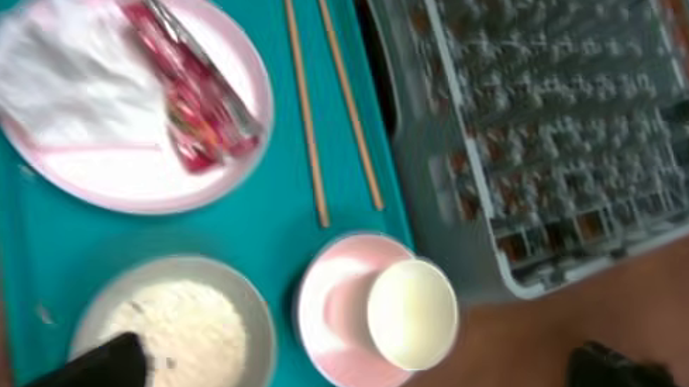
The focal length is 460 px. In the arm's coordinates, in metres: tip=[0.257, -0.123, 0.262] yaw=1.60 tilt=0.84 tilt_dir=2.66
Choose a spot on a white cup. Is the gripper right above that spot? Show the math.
White cup: at (412, 314)
Where the gripper would land: (177, 323)
Gap right in the picture ≈ 0.153 m
Gap up in the picture ≈ 0.008 m
Picture right, in the arm's axes = (cos(yaw), sin(yaw)) = (cos(1.60), sin(1.60)) = (-0.029, 1.000)
Picture up, in the arm's axes = (-sin(yaw), cos(yaw)) = (-1.000, -0.029)
Move = gap right × picture right + gap up × picture up = 0.153 × (-0.029, 1.000) + 0.008 × (-1.000, -0.029) = (-0.012, 0.153) m
Target = tip + move = (0.257, -0.123) + (-0.012, 0.153) = (0.245, 0.030) m
Distance to move = √((-0.012)² + 0.153²) = 0.153 m
Lined up (within 0.02 m)? 0.153 ≥ 0.02, so no
